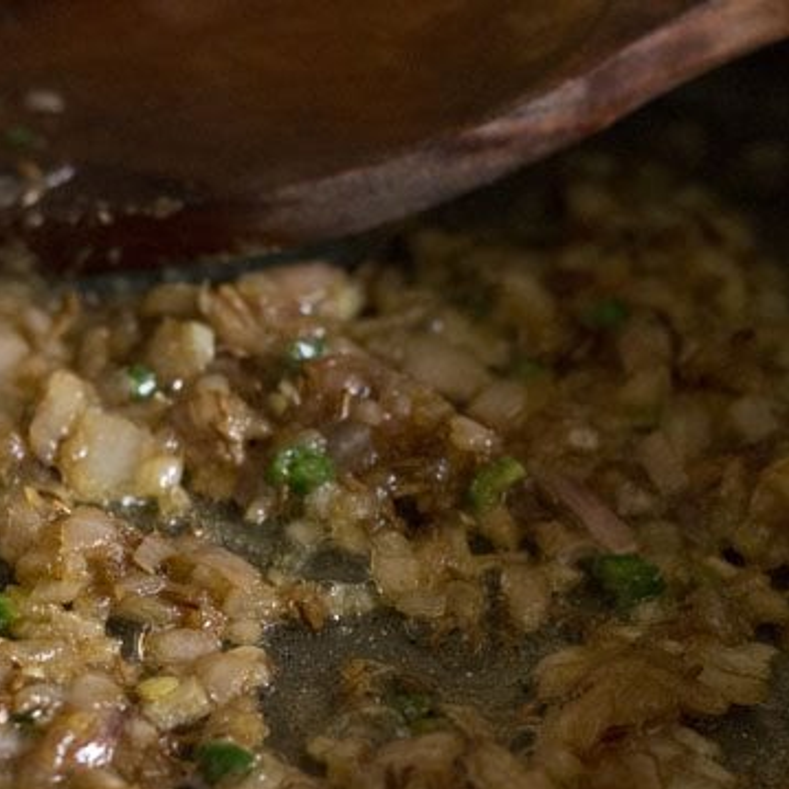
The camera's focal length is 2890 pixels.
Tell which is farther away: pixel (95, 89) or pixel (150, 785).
pixel (95, 89)
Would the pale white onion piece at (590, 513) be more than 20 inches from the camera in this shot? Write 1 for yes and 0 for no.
0
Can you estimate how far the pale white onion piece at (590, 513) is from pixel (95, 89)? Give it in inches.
about 3.4 inches
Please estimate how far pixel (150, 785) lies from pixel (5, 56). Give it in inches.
about 4.5 inches
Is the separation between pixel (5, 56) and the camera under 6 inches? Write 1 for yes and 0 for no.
0
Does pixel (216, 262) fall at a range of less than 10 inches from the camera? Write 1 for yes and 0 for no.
0
